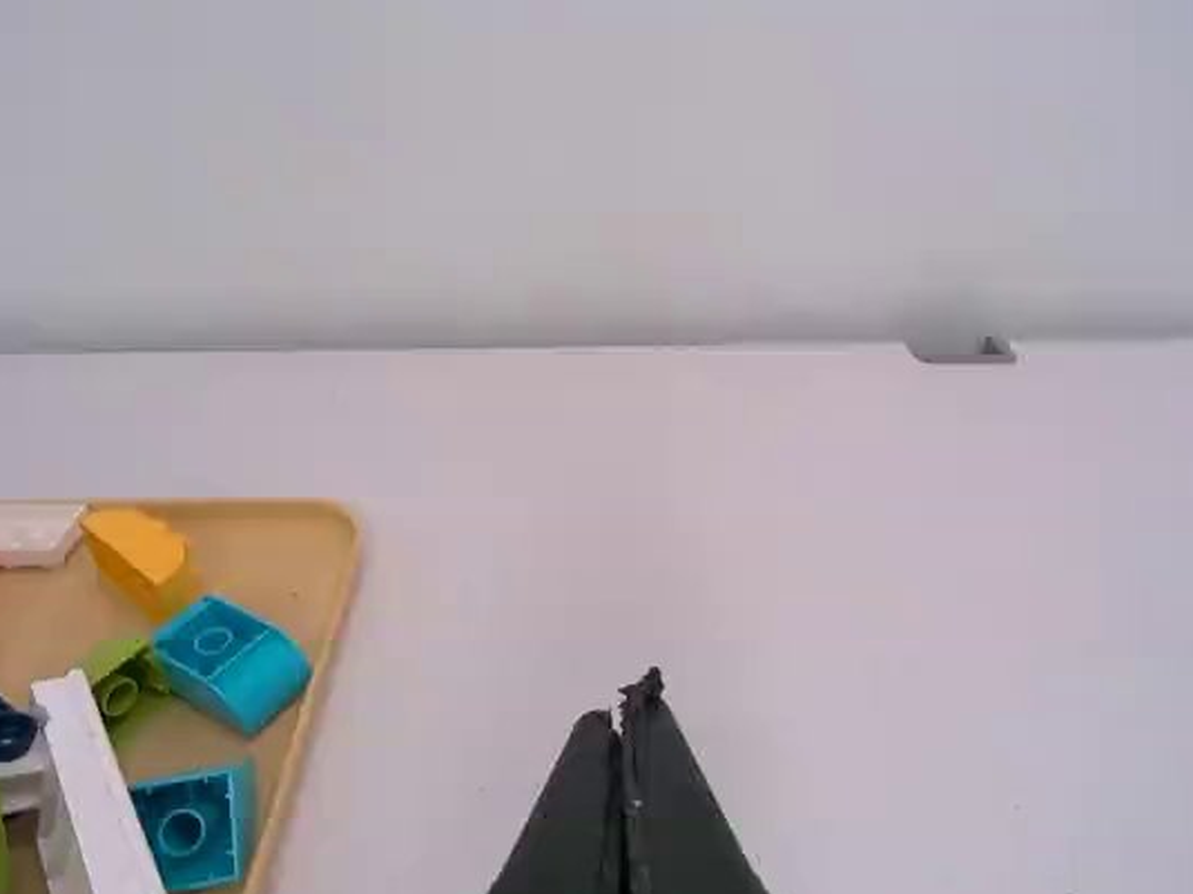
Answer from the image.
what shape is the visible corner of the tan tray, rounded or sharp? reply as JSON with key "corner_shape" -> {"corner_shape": "rounded"}
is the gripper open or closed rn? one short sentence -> The gripper is closed.
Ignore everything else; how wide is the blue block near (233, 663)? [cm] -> ~3.8 cm.
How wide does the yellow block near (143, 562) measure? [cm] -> ~3.5 cm.
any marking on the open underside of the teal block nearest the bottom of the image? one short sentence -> It has a raised round ring in the middle.
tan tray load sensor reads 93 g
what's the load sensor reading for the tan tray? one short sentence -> The tan tray's load sensor reads 93 g.
